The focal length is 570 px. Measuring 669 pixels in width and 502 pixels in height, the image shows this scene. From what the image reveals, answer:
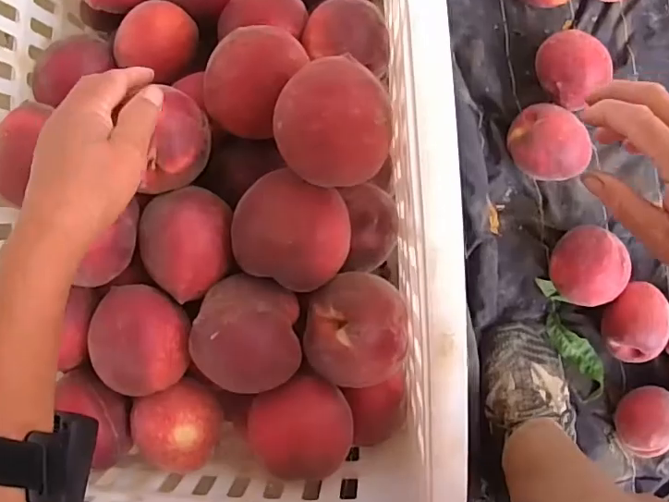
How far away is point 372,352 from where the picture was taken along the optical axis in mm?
358

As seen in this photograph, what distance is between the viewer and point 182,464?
0.39m

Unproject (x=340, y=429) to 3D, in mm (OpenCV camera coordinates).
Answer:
(5, 125, 386)

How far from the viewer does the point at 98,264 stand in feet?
1.19

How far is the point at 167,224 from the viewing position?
369mm

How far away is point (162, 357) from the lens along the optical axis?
372mm

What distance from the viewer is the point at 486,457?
566mm

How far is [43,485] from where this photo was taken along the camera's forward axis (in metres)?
0.22

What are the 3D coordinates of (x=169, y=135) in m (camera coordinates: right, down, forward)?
(-0.109, -0.077, 0.362)

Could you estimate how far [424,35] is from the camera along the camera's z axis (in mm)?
243

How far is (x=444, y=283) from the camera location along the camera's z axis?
0.25m

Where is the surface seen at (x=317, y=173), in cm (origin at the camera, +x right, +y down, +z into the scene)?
(-1.0, -4.5, 32.8)

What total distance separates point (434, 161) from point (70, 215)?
0.563ft
